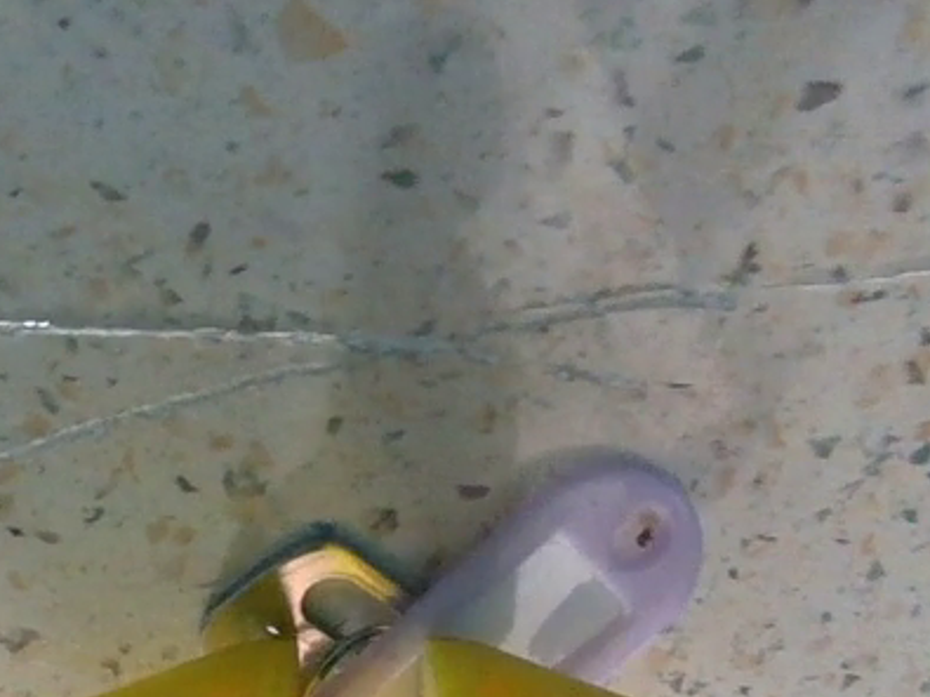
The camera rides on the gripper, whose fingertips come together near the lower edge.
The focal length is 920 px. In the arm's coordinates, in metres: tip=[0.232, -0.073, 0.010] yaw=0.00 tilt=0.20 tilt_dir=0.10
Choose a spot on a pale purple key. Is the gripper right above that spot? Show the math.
Pale purple key: pixel (580, 573)
Spot straight below the gripper: (356, 684)
Error right in the picture ~ 0.023 m
Error up in the picture ~ 0.011 m
Picture right, in the arm's axes = (cos(yaw), sin(yaw)) = (cos(0.00), sin(0.00)) = (1.000, 0.000)
Picture up, in the arm's axes = (-sin(yaw), cos(yaw)) = (0.000, 1.000)
Move = error right * picture right + error up * picture up = 0.023 * (1.000, 0.000) + 0.011 * (0.000, 1.000) = (0.023, 0.011) m
New position = tip + move = (0.232, -0.073) + (0.023, 0.011) = (0.255, -0.062) m
Length of the move = sqrt(0.023**2 + 0.011**2) = 0.025 m
Lined up (within 0.02 m)? 0.025 >= 0.02, so no
